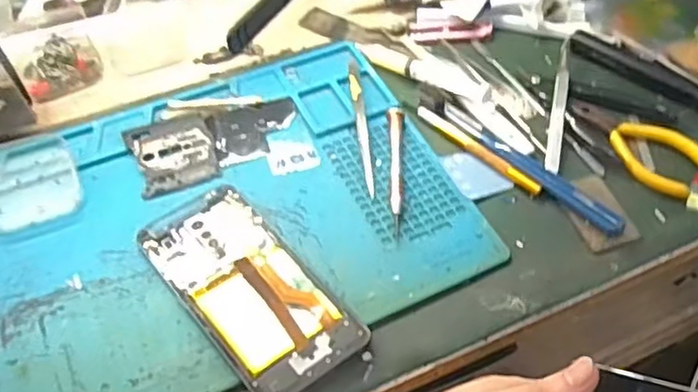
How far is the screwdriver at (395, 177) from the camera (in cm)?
44.6
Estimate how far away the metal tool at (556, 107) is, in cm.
47.9
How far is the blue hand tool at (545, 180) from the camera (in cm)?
44.3
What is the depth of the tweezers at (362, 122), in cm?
46.8
